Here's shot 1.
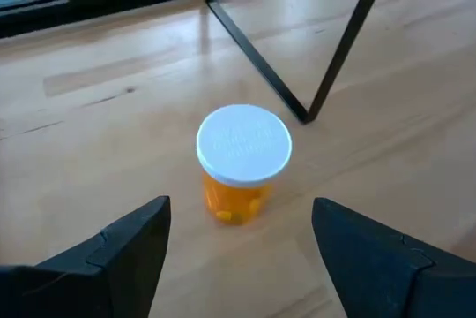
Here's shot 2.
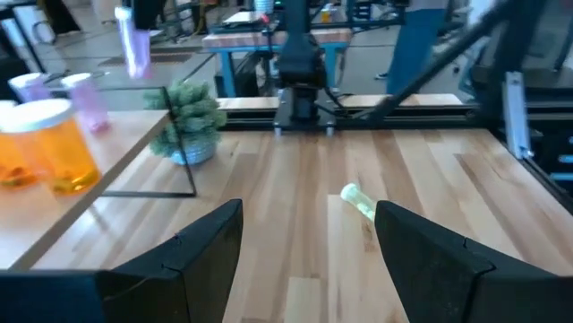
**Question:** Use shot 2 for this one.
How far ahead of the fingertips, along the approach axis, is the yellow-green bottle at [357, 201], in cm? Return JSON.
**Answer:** {"answer_cm": 27}

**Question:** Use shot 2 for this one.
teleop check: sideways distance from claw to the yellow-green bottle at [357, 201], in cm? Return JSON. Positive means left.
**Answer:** {"left_cm": -9}

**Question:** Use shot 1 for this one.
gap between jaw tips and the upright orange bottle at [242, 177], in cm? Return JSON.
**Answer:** {"answer_cm": 2}

